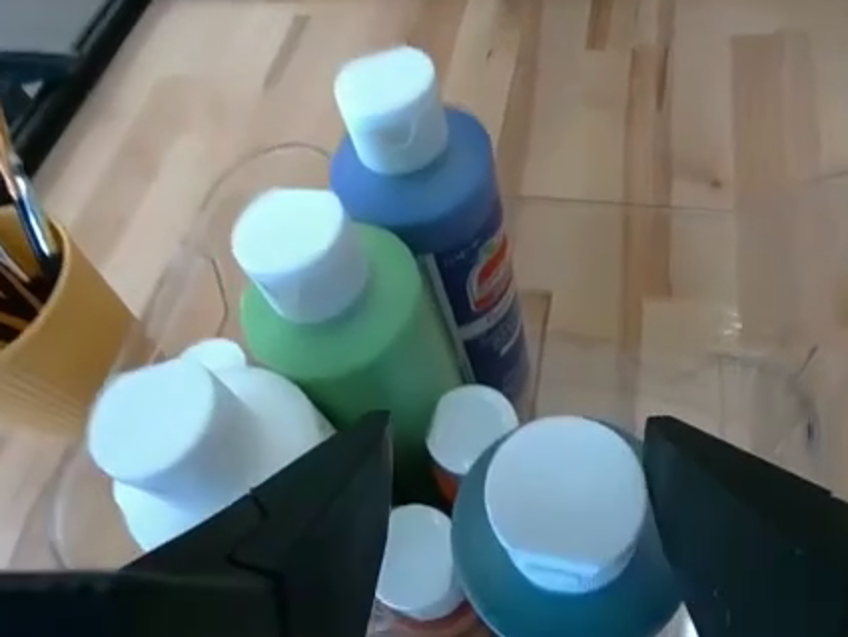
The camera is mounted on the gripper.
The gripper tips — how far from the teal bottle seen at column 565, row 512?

14 mm.

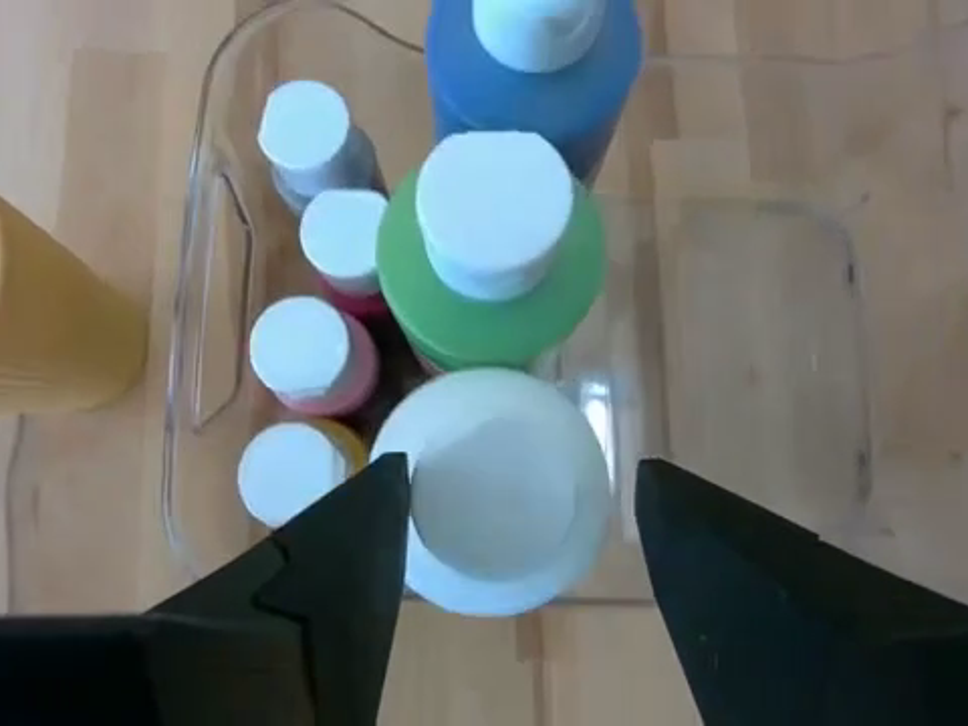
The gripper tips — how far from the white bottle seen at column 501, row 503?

6 mm.

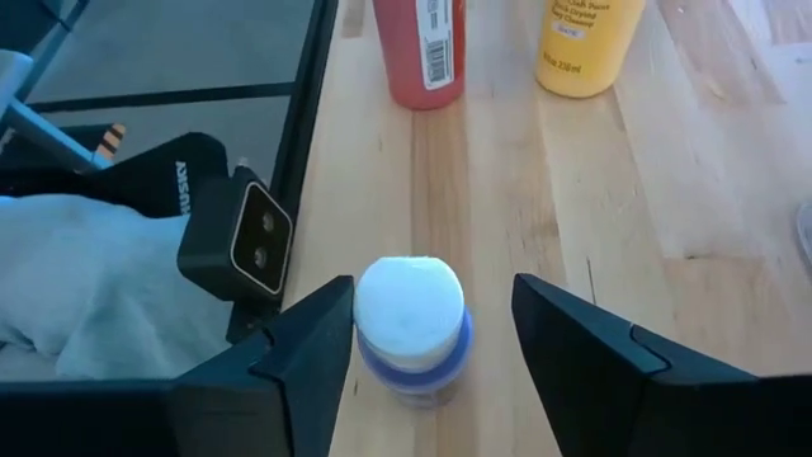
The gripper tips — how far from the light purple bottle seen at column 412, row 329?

17 mm.

